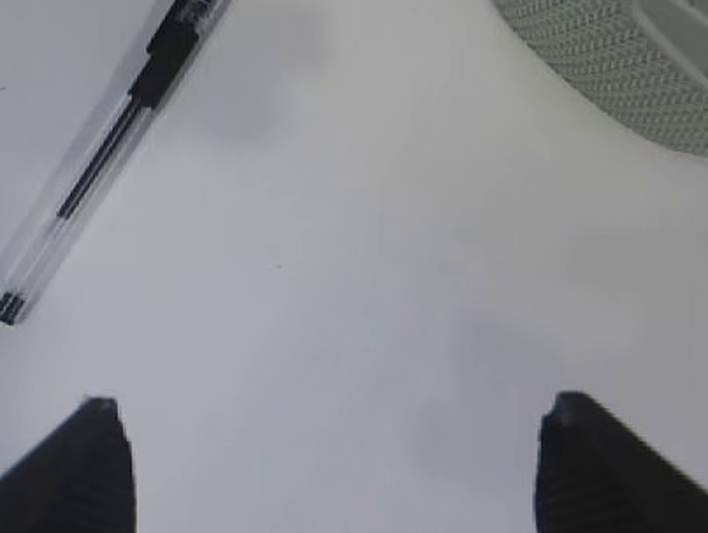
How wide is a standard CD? About 12 cm
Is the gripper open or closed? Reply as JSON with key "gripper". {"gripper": "open"}
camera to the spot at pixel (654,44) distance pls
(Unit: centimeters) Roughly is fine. 27 cm.
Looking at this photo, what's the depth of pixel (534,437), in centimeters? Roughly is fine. 34 cm.
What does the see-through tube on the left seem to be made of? Clear plastic
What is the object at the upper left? It is a clear pen with a black grip and black end.
